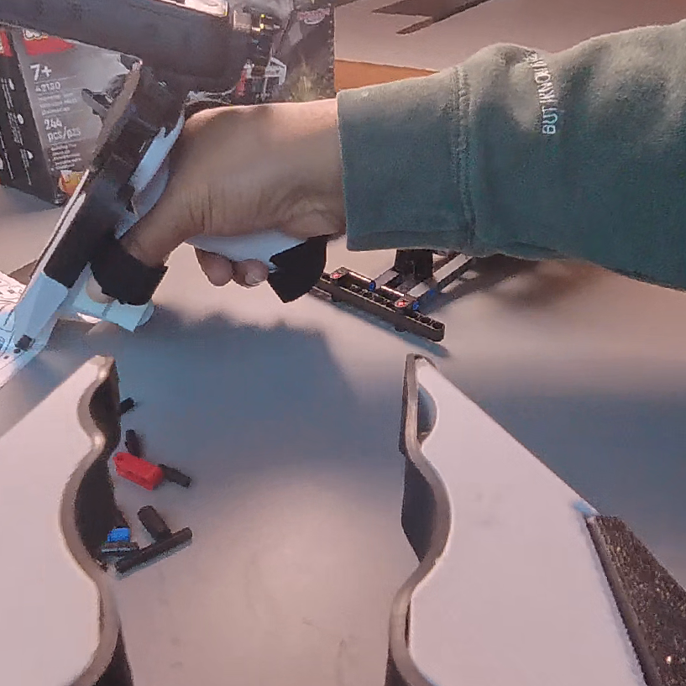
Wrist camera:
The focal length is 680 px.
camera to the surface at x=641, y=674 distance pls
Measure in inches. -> 2.8 inches.
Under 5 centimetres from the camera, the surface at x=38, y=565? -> Nope.
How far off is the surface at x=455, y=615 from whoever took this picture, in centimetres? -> 7.6 centimetres.
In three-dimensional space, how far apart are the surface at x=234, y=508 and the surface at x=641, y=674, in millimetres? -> 212 millimetres.
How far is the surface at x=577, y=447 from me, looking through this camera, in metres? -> 0.304 metres.
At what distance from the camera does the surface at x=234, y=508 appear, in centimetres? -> 26.6 centimetres.
